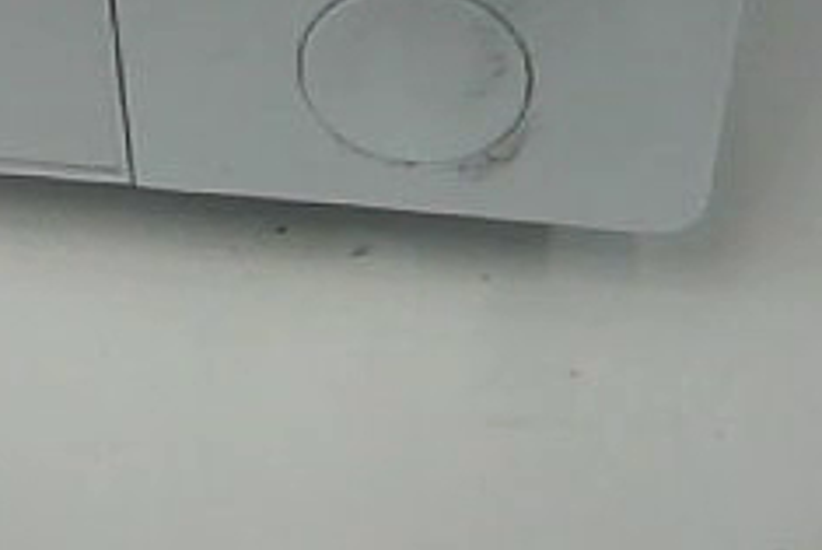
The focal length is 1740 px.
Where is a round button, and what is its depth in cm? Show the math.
Position in the image: (414, 71)
Edge pixels: (302, 75), (529, 75)
Apparent size = 529 − 302 = 227 px
True size ≈ 3.5 cm
Depth = focal length × true size / apparent size = 1740 × 3.5 / 227 = 26.8 cm
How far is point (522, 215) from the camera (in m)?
0.280
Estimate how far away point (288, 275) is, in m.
0.297
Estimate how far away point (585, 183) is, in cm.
27.5
